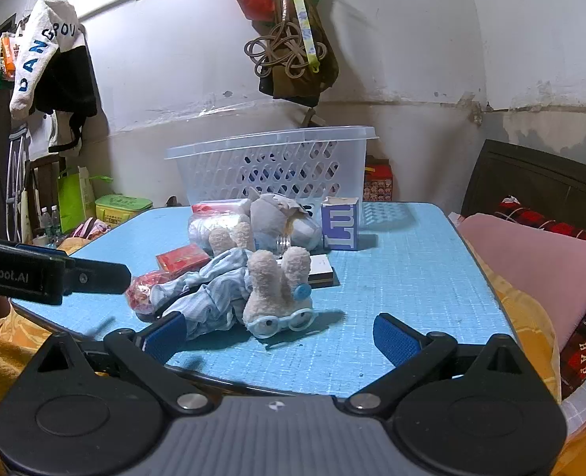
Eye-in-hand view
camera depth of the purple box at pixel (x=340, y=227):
30.3 centimeters
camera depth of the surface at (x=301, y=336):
19.2 centimeters
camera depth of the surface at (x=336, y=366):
16.4 centimeters
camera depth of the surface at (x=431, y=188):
122.5 centimeters
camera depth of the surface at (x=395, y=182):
122.2 centimeters
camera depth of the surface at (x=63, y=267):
10.7 centimeters
